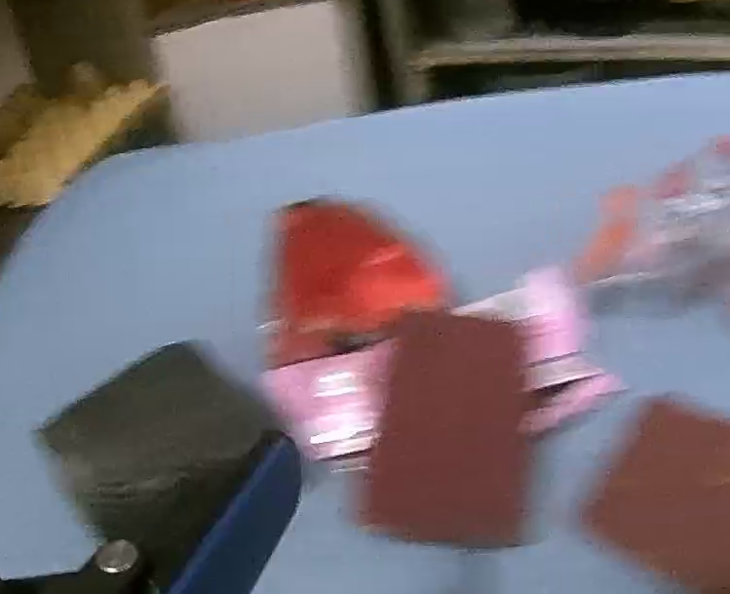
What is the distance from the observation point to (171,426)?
193mm

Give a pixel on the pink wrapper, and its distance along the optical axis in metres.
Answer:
(326, 390), 0.221 metres

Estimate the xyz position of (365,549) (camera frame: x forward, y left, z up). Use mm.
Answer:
(191, 4, -85)

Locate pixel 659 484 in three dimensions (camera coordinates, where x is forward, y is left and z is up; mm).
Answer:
(164, -88, -60)

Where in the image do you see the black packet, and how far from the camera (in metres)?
(159, 449), 0.188 metres

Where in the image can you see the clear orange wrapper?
(686,224)

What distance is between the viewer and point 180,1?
2.964 feet

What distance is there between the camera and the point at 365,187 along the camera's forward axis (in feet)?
1.133

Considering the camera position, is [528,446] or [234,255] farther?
[234,255]

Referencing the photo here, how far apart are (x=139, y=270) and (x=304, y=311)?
165 mm

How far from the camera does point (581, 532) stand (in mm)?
174

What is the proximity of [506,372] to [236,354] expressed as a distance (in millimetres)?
132

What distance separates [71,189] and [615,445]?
45.8cm

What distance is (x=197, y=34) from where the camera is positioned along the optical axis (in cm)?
81.0

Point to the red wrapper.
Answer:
(345, 273)

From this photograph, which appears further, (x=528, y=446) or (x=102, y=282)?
(x=102, y=282)

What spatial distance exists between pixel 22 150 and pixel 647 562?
887 millimetres

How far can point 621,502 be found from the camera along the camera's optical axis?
0.542ft

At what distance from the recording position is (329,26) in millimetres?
769

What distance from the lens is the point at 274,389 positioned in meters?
0.235

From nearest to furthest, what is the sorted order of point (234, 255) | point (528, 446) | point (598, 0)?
point (528, 446) → point (234, 255) → point (598, 0)
